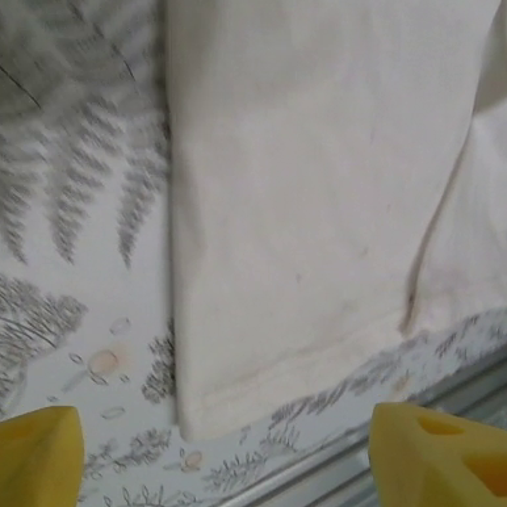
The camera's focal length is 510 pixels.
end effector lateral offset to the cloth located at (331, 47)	right: 0.034 meters
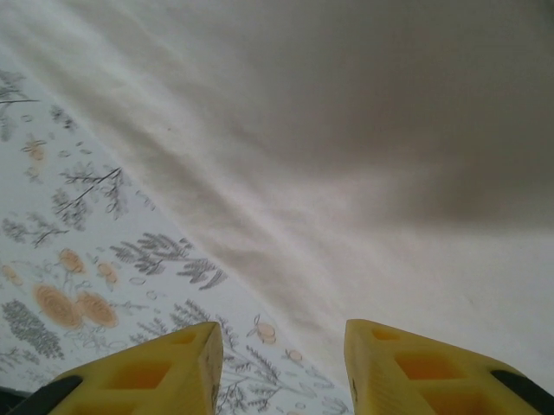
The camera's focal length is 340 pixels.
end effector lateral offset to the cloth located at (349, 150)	right: 0.022 meters
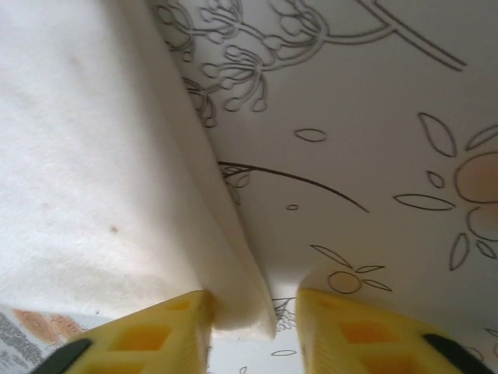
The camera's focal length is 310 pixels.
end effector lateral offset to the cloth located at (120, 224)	left: 0.042 meters
